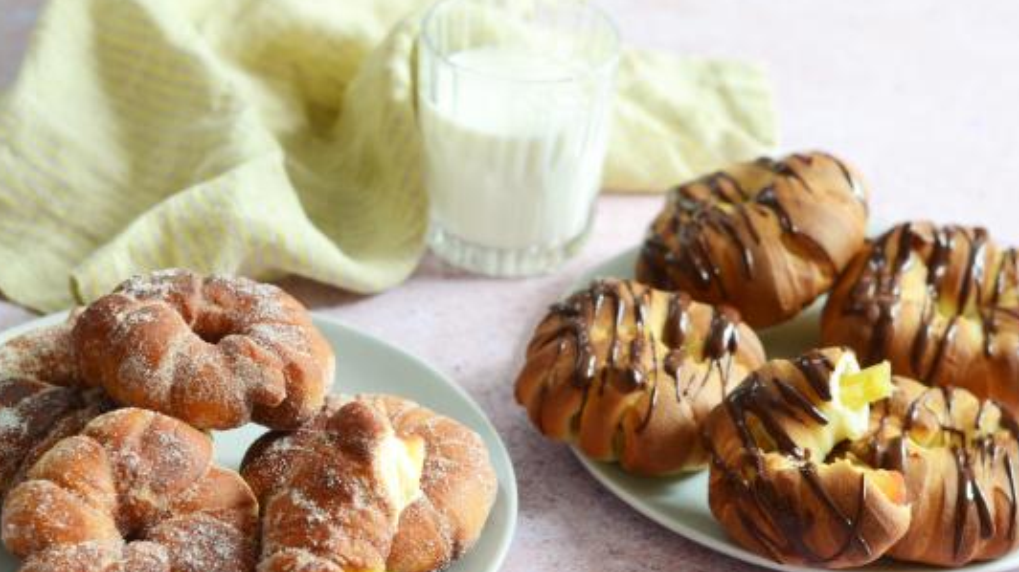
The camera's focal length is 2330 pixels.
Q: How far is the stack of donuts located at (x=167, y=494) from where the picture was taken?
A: 693 millimetres
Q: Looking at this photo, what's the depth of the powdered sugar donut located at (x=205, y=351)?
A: 724 millimetres
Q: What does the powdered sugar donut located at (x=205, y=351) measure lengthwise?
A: 82 millimetres
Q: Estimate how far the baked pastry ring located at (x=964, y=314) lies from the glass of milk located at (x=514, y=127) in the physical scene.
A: 184 millimetres
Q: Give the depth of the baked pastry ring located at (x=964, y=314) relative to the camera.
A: 818 millimetres
